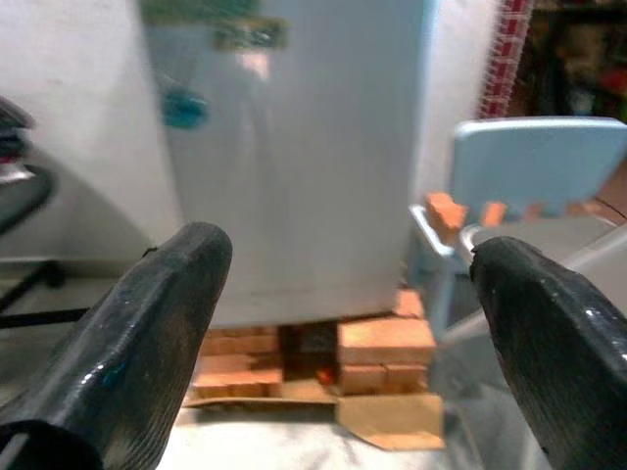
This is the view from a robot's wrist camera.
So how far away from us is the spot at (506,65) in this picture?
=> ~97.1 cm
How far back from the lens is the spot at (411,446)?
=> ~84.2 cm
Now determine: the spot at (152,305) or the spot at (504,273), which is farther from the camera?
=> The spot at (504,273)
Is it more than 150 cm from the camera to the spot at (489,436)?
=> No
